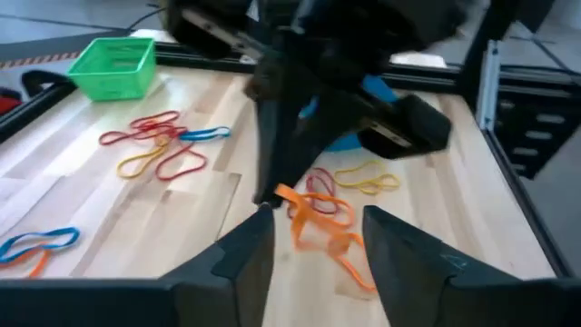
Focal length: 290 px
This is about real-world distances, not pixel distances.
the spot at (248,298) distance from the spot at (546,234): 16.1 inches
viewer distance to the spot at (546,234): 13.3 inches
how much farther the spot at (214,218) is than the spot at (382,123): 5.9 inches
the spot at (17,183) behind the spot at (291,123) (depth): 8.3 inches
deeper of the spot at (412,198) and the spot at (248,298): the spot at (412,198)
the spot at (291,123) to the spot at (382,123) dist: 2.7 inches
